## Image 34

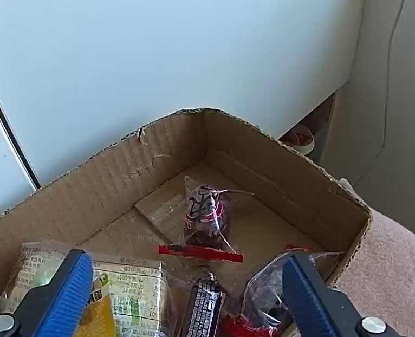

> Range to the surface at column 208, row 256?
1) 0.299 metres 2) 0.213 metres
2)
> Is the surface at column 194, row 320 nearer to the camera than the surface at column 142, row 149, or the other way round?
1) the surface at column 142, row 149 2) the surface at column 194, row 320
2)
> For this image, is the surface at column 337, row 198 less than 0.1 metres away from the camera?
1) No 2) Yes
1)
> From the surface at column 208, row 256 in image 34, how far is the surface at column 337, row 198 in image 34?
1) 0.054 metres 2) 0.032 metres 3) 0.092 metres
3)
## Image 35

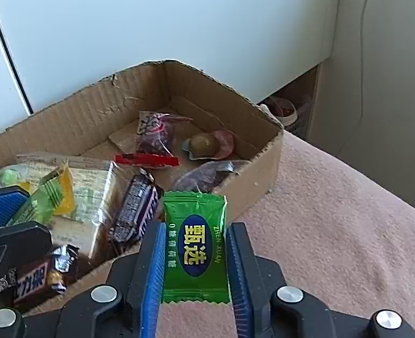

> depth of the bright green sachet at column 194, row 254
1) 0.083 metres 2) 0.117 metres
2)
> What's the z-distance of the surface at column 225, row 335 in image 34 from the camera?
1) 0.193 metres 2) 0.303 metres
1)
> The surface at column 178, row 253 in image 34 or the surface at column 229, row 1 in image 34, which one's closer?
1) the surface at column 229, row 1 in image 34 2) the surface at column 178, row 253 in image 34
2)
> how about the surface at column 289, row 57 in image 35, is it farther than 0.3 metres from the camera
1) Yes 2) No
1)
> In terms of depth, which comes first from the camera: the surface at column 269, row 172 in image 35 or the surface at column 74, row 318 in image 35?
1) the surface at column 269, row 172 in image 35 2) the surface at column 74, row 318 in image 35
2)
